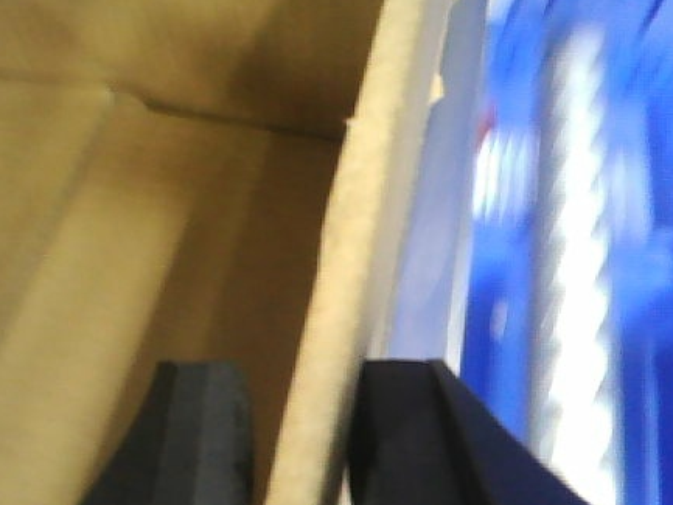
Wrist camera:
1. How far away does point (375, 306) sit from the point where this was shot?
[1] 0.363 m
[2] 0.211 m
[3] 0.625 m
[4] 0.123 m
4
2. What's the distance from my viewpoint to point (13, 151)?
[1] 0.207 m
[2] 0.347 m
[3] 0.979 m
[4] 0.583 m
2
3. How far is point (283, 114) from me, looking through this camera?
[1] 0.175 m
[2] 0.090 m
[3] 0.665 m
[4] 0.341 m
4
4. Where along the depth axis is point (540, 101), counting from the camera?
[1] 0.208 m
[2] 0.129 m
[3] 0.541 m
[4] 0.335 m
3
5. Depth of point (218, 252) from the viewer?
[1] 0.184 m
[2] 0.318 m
2
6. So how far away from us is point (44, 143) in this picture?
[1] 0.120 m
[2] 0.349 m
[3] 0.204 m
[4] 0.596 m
2
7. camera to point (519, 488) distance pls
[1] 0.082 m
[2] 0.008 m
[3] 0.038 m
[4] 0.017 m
1
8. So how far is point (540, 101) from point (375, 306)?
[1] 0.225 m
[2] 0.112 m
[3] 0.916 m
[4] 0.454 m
4
